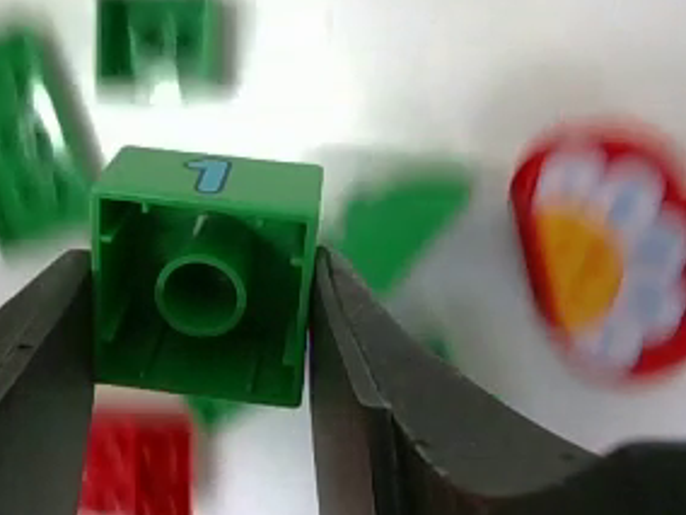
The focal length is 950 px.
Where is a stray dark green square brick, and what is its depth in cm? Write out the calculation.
Position in the image: (204, 240)
Opposite edges: (187, 394), (211, 158)
Size in pixels = √((211 − 187)² + (394 − 158)²) = 237 px
True size ≈ 3.6 cm
Distance from the camera = focal length × true size ÷ size in pixels = 950 × 3.6 ÷ 237 = 14.4 cm
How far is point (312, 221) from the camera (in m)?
0.13
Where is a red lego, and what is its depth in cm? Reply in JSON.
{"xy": [138, 477], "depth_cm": 26.1}
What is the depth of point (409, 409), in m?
0.09
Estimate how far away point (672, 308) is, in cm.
22.7
